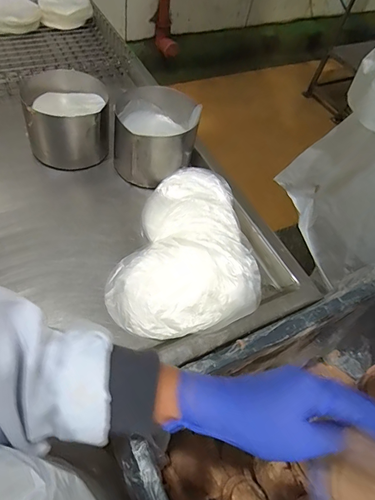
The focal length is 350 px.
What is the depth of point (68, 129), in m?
0.56
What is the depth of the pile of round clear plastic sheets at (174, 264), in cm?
52.4
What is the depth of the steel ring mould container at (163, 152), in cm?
61.4
